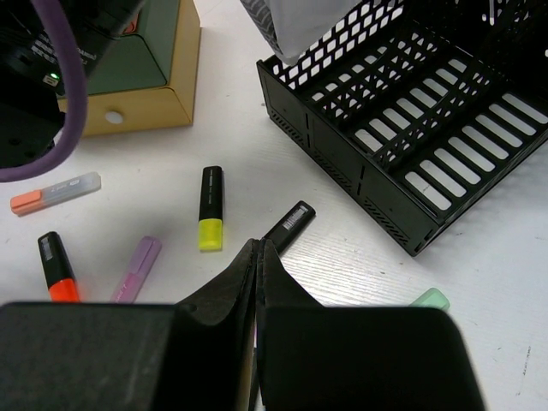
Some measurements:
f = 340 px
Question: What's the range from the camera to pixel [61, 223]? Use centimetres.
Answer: 42.6 cm

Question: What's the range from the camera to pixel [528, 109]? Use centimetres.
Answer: 39.5 cm

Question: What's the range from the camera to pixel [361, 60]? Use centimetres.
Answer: 45.6 cm

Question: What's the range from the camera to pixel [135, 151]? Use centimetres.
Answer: 45.5 cm

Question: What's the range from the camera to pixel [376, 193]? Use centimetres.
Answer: 31.9 cm

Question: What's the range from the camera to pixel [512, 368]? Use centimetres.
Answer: 29.7 cm

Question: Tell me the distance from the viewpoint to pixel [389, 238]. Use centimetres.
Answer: 36.0 cm

